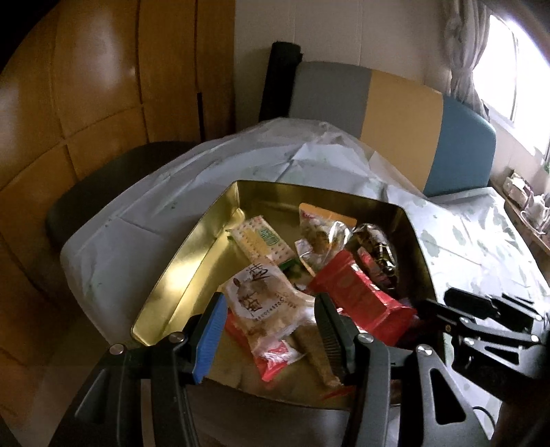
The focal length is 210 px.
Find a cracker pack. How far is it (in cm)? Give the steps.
Location: (261, 241)
Endpoints: (247, 258), (276, 232)
Apparent span = √((276 − 247)² + (258 − 232)²) = 39 px
True span ≈ 5.0 cm
Depth = focal length × true span / apparent span = 210 × 5.0 / 39 = 26.9 cm
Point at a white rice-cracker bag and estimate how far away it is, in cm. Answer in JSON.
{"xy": [261, 299], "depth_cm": 18.7}
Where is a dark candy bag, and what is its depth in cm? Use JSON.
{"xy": [375, 248], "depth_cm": 24.0}
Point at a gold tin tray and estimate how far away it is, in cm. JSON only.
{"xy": [193, 254], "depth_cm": 24.1}
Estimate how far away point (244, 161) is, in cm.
47.4
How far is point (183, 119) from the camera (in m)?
0.907
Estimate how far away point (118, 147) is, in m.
0.629
